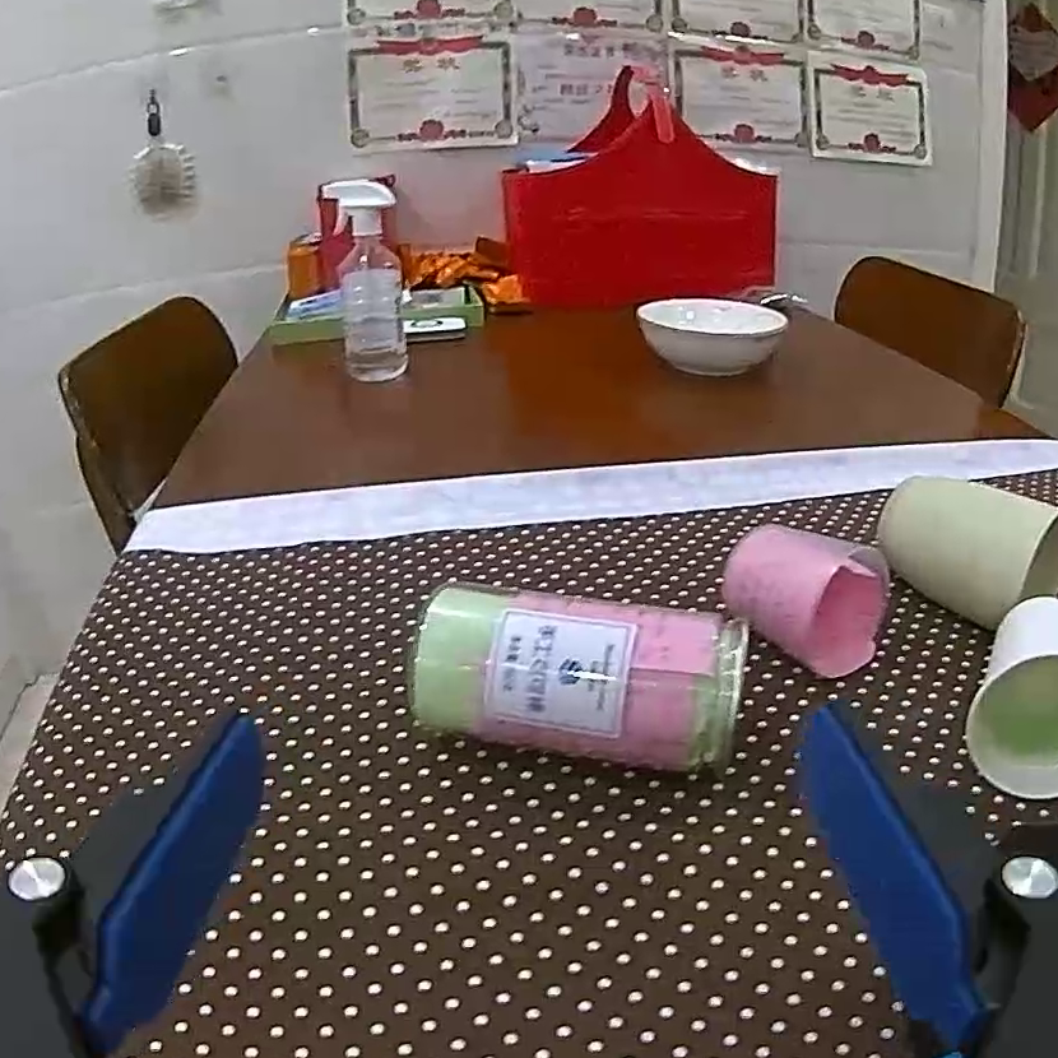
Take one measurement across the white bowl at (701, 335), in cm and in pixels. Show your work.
True size ≈ 14.4 cm
Edges: (646, 337), (780, 337)
Size in pixels = 780 − 646 = 134 px
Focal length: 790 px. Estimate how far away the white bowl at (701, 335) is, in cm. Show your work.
Distance = focal length × true size / size in pixels = 790 × 14.4 / 134 = 84.9 cm
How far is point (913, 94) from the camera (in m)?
1.255
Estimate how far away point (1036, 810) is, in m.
0.275
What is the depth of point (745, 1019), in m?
0.213
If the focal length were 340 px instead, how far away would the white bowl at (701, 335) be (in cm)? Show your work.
Distance = focal length × true size / size in pixels = 340 × 14.4 / 134 = 36.5 cm
